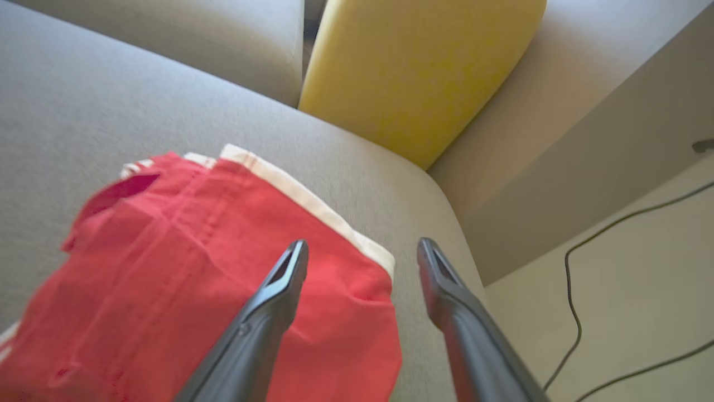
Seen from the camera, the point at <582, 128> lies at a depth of 0.352 metres.
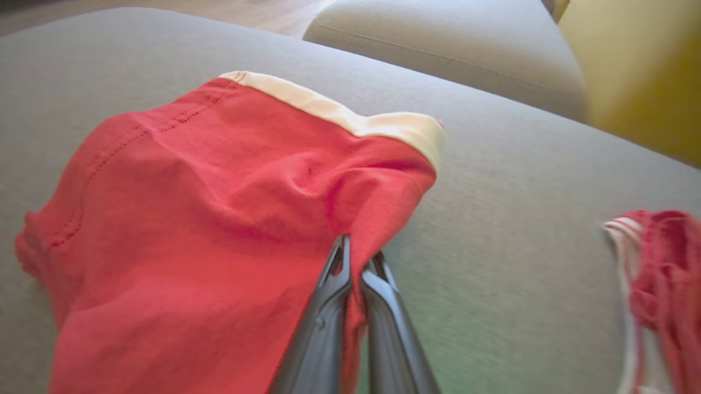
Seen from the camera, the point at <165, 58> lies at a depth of 0.293 metres.
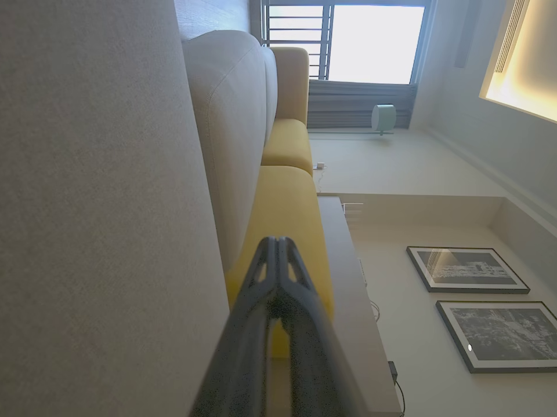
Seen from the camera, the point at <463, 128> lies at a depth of 3.096 metres.
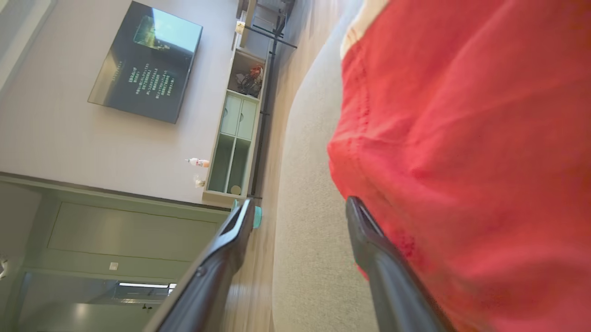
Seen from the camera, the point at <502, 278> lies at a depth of 0.081 metres.
